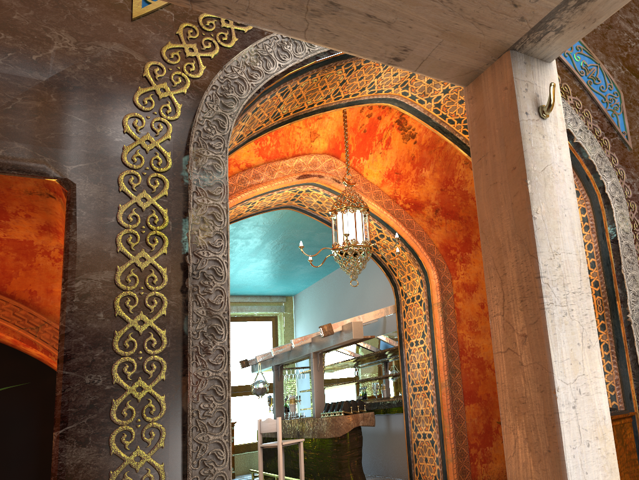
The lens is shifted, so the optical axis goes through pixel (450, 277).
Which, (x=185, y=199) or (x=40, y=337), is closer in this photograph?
(x=185, y=199)

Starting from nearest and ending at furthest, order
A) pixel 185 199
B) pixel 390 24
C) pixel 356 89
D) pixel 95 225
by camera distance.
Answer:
pixel 390 24 < pixel 95 225 < pixel 185 199 < pixel 356 89

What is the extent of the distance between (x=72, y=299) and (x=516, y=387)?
236 cm

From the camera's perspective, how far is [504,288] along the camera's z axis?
1.67 metres

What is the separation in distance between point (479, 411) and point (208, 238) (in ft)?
18.4

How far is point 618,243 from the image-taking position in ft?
17.0

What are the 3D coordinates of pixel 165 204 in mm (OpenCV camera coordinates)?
(-1610, -416, 3015)

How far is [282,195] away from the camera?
7.34 meters

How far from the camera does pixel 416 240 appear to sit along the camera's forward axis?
7768 mm

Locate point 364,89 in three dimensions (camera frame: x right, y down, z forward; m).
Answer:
(-0.81, -1.75, 4.95)

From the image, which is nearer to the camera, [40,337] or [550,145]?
[550,145]

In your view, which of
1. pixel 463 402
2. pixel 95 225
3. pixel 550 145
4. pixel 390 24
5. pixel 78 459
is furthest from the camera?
pixel 463 402

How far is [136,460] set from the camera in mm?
2668

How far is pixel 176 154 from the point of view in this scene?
3.11 metres

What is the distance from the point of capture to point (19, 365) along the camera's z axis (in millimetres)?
5615

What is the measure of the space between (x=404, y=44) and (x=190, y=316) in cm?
199

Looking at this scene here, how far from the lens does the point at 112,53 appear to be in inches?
120

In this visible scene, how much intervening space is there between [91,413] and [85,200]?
1.10 m

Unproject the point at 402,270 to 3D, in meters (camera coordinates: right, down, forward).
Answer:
(-0.71, -0.12, 8.37)

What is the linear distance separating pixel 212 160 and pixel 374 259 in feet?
18.2

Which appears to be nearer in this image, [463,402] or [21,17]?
[21,17]

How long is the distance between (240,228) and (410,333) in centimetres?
338

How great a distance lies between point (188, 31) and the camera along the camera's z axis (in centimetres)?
331
